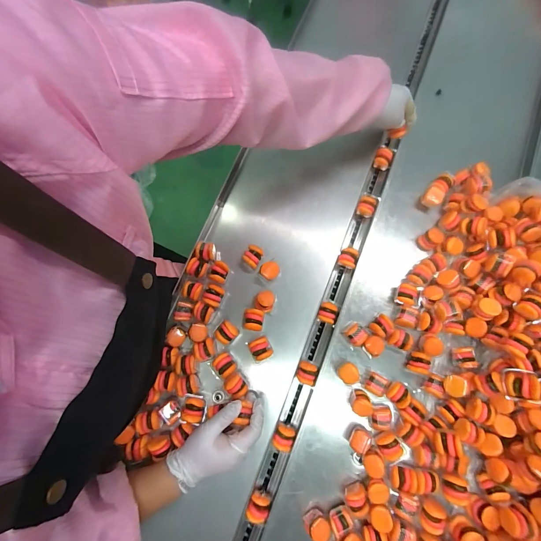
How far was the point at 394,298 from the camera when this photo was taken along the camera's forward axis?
18.53 inches

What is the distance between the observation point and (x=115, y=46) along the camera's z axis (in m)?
0.213

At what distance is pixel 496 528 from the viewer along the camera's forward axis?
37.2 cm

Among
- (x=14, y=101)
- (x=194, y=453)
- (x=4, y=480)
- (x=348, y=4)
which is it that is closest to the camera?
(x=14, y=101)

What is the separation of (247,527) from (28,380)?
426 millimetres

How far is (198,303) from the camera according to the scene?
462 mm

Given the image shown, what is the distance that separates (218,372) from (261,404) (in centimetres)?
8.1

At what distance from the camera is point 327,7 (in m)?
1.012

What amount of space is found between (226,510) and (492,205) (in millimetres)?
635

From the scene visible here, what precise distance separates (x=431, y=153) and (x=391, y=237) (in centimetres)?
71.6

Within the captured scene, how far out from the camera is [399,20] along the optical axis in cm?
99.6

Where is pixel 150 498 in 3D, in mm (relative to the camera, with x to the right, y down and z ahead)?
(-154, 292, 373)

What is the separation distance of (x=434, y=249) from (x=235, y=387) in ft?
1.282

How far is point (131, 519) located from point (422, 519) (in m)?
0.379

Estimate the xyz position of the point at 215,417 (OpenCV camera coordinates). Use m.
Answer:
(-0.074, 0.199, 0.394)

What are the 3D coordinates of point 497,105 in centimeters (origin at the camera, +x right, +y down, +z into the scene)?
(64.9, -47.3, 83.2)

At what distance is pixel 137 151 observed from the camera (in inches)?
9.86

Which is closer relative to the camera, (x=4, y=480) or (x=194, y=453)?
(x=4, y=480)

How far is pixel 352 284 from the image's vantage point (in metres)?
0.497

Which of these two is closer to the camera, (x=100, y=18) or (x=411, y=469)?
(x=100, y=18)

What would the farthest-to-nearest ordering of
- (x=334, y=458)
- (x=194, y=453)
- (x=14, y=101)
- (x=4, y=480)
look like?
(x=334, y=458) > (x=194, y=453) > (x=4, y=480) > (x=14, y=101)

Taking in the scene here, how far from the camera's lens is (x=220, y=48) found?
0.295m

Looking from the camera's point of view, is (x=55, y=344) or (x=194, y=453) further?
(x=194, y=453)
